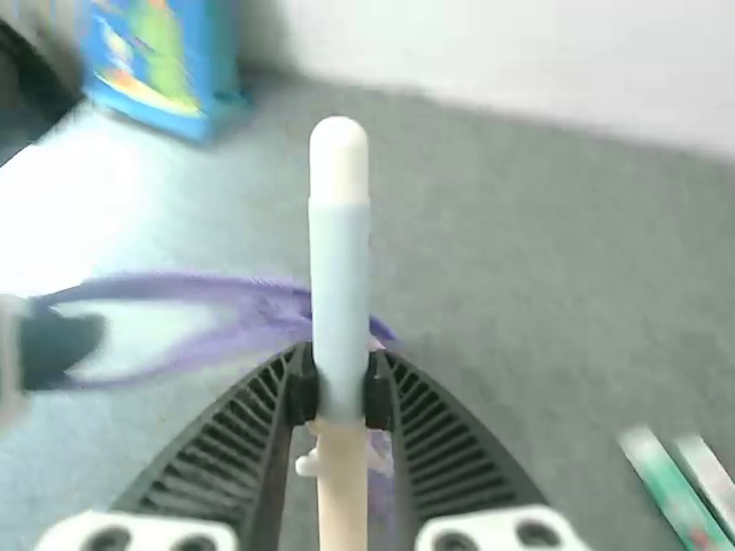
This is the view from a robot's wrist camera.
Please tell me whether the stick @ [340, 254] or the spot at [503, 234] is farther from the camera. the spot at [503, 234]
